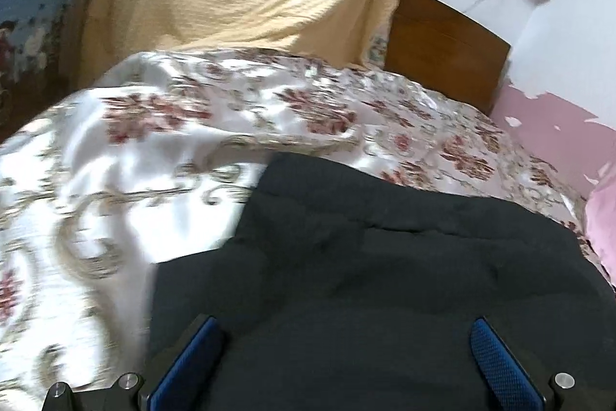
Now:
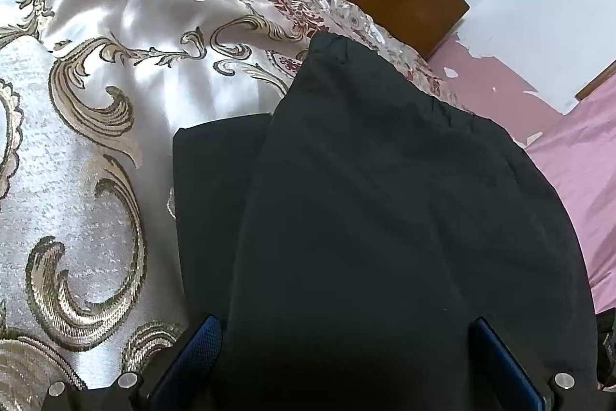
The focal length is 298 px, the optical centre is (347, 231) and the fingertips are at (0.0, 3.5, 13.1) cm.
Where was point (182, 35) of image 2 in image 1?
[175, 169]
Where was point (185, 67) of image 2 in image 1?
[172, 204]
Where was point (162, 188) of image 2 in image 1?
[140, 313]
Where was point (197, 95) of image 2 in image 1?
[180, 230]
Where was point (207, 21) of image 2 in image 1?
[196, 151]
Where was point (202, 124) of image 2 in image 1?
[176, 258]
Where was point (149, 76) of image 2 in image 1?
[140, 218]
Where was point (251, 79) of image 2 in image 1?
[235, 204]
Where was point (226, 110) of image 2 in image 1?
[205, 238]
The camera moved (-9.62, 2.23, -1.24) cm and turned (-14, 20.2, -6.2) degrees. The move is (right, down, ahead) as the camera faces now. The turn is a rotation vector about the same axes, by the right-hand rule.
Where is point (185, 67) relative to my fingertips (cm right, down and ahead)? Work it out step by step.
Match in image 1: (172, 204)
Lens distortion: large, but it mostly cancels out here
Without the rotation = (172, 204) rotated by (14, -20.2, 6.2) degrees = (-30, 65)
Shift in x = -30 - 185 = -215 px
Pixels from centre = -30 - 347 = -377 px
Depth = (focal length × move right - pixels from centre × move ahead) / shift = (298 × (-9.62) - (-377) × (-1.24)) / (-215) = (-2866.76 - 467.48) / (-215) = -3334.24 / (-215) = 15.5 cm
Right of the camera ≈ -10.8 cm
Down from the camera ≈ -10.9 cm
Offset = (right, down, depth) - fingertips = (-10.8, -10.9, 15.5) - (0.0, 3.5, 13.1) = (-10.8, -14.4, 2.4) cm
Between the fingers? no
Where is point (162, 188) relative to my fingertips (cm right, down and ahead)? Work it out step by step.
Match in image 1: (140, 313)
Lens distortion: too large to triangulate
Depth ≈ 11.2 cm
Right of the camera ≈ -8.1 cm
Down from the camera ≈ -1.9 cm
Offset = (right, down, depth) - fingertips = (-8.1, -1.9, 11.2) - (0.0, 3.5, 13.1) = (-8.1, -5.4, -1.9) cm
Between the fingers? no
